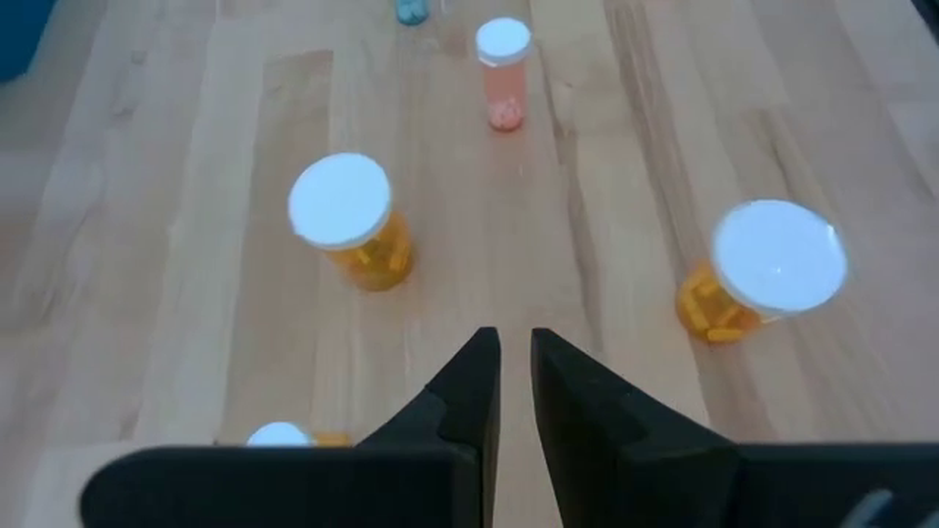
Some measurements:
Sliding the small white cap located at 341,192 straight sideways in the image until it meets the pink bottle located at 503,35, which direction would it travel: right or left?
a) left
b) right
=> b
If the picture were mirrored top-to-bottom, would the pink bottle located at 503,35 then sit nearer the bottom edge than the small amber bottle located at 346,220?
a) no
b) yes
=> b
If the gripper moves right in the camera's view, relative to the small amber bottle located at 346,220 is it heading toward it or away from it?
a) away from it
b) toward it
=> a
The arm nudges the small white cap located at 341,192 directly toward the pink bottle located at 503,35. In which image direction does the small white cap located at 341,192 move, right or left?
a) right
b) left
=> a
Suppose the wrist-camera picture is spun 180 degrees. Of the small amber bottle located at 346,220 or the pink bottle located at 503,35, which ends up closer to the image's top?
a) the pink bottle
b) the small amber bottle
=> b
